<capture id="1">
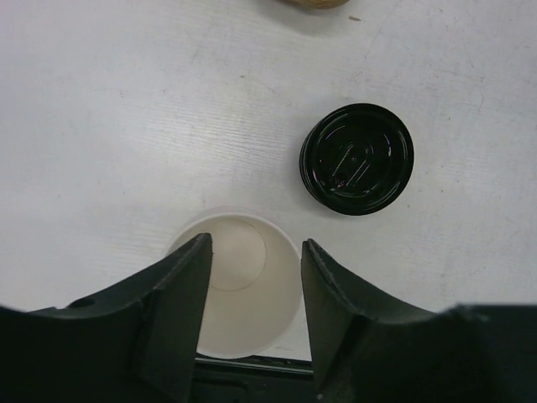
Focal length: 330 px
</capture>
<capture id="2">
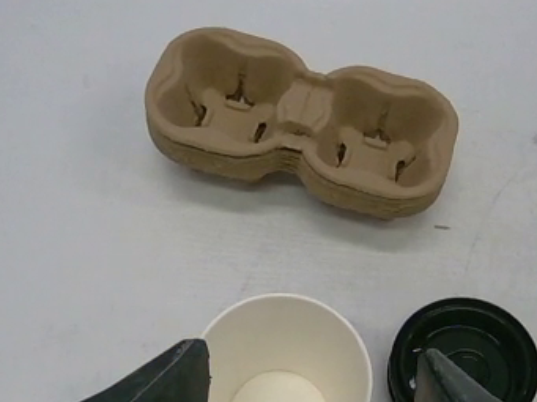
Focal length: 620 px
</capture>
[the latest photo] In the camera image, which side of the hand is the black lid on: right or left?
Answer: right
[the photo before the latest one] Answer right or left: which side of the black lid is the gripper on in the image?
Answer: left
